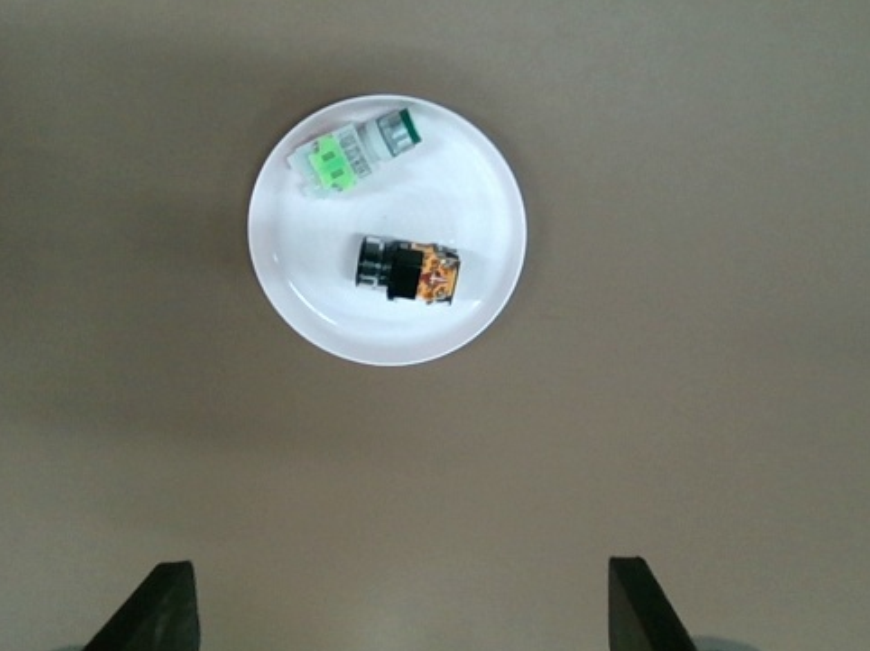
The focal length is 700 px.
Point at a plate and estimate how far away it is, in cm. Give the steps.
Location: (450, 193)
Edges: (248, 230), (526, 230)
Span in pixels = 526 - 248 = 278 px
Actual span: about 18.6 cm
Distance = focal length * actual span / span in pixels = 700 * 18.6 / 278 = 46.8 cm
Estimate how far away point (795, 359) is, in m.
0.52
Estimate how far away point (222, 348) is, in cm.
51.0
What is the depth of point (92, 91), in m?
0.45
